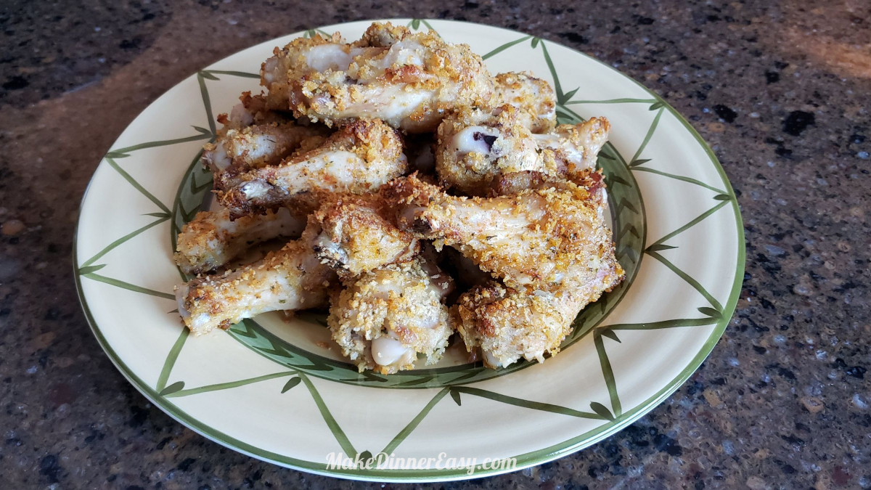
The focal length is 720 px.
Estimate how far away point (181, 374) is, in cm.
27.1
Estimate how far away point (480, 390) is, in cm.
27.2
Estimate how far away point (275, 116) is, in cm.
34.2
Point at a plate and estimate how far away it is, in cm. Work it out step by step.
Pixel: (451, 395)
Edges: (86, 307), (739, 281)
Apparent size = √((739 - 86)² + (307 - 281)²) = 654 px
Real size ≈ 26.1 cm
Distance = focal length × real size / apparent size = 720 × 26.1 / 654 = 28.7 cm
